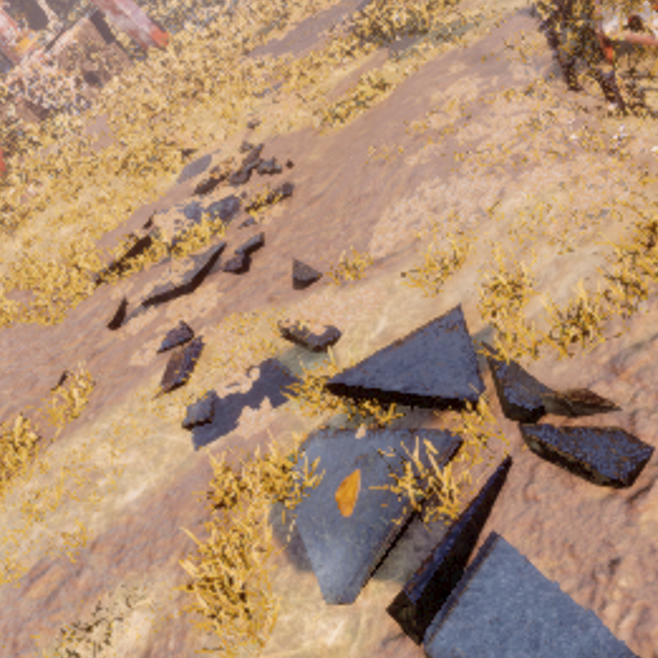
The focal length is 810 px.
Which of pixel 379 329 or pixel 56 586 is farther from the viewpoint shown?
pixel 379 329

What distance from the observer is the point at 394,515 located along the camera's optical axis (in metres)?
7.80

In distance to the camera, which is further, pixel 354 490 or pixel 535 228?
pixel 535 228

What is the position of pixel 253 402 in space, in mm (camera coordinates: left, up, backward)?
(988, -879, -10915)

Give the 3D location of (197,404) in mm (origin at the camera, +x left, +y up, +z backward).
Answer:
(1784, -946, -11368)

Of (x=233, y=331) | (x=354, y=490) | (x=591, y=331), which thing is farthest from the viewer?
(x=233, y=331)

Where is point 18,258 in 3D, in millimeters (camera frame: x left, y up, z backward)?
(8893, 2171, -23378)

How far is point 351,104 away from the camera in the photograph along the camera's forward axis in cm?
1938

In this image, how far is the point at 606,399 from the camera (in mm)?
7876

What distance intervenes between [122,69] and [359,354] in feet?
134

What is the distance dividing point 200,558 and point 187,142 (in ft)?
57.5

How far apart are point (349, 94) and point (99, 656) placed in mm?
14487

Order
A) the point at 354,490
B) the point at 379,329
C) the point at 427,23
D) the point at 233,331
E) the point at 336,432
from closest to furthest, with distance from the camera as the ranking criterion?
1. the point at 354,490
2. the point at 336,432
3. the point at 379,329
4. the point at 233,331
5. the point at 427,23

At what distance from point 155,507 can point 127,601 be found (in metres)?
1.45

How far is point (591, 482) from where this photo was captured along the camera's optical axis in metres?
7.20

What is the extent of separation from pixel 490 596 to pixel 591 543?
914mm

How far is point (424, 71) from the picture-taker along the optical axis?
1839 cm

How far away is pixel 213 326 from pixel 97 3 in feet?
115

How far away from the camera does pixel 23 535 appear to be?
36.7 feet

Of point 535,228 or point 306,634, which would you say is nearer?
point 306,634

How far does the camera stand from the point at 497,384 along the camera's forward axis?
8702 mm

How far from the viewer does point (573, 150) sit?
443 inches

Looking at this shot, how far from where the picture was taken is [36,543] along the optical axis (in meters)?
10.8
